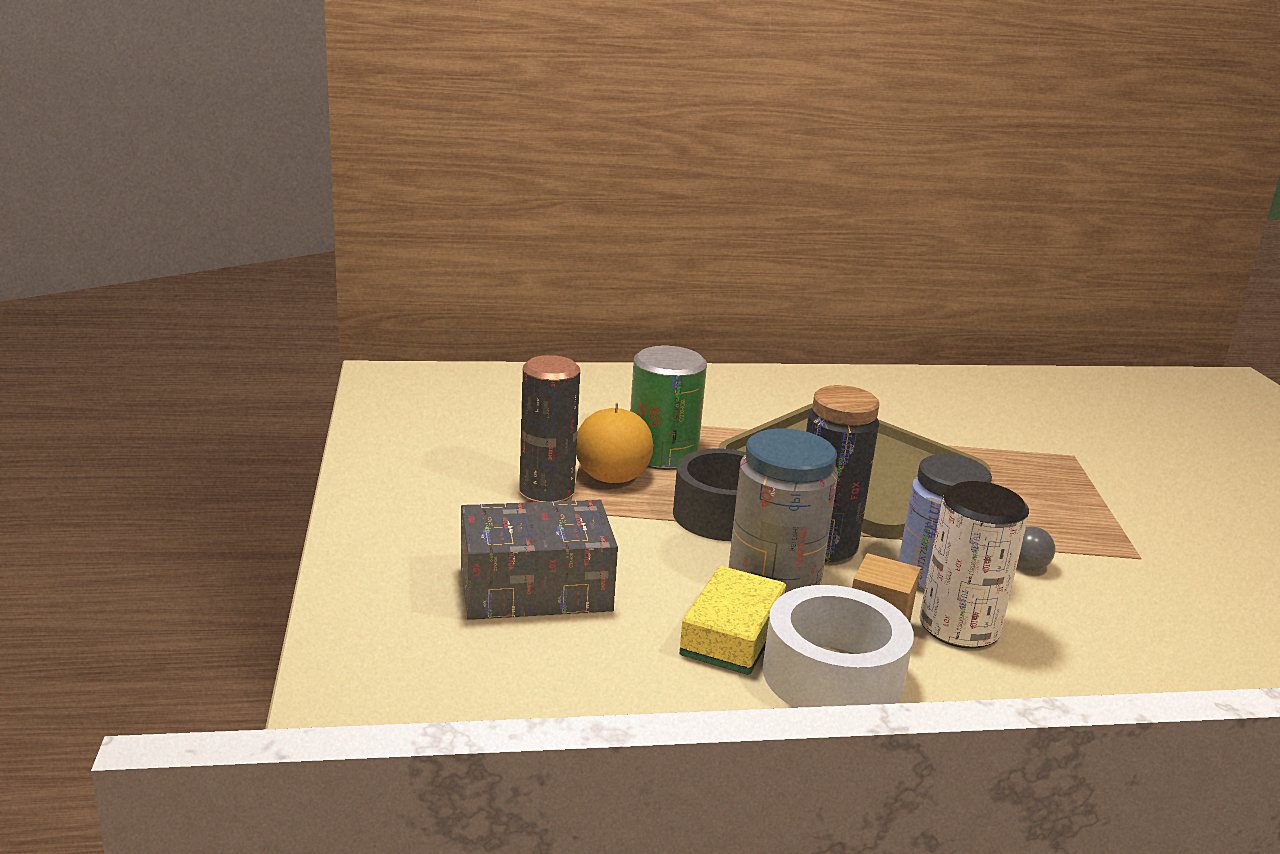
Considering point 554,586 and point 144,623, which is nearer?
point 554,586

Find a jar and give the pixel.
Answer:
[784, 507]

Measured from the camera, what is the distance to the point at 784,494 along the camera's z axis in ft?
3.117

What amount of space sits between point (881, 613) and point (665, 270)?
0.702 metres

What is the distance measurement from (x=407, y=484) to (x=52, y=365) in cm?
265.7

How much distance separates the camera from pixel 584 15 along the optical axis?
53.19 inches

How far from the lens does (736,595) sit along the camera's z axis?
3.074 feet

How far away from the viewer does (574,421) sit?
109.6 cm

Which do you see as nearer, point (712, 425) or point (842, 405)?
point (842, 405)

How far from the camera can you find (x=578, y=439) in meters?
1.149

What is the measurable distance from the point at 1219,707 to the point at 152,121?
4.018 meters

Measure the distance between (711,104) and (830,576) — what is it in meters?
0.646

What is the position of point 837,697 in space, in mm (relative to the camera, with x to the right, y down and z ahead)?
(142, 194, 848)

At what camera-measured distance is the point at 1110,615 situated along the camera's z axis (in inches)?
39.78

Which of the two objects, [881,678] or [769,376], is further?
[769,376]

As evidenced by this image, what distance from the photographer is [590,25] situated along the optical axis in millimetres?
1357

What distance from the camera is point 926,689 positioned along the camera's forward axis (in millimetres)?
898

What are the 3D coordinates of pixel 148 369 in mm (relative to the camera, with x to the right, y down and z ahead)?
(-1406, -165, 3376)
